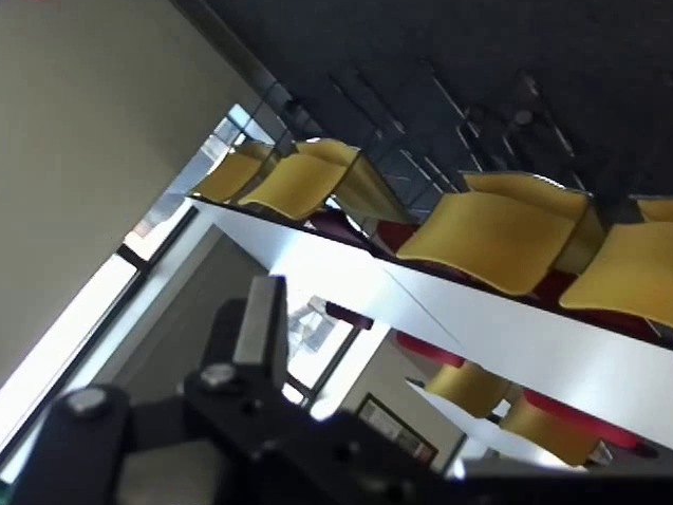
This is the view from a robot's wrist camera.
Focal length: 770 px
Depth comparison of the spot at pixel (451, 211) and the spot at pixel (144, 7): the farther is the spot at pixel (144, 7).
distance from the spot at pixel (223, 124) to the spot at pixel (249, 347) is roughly 14.7 ft
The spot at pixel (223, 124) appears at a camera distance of 14.8 ft.
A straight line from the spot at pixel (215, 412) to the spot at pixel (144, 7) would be 14.2 ft long.
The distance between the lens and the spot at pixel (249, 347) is 0.4 ft.
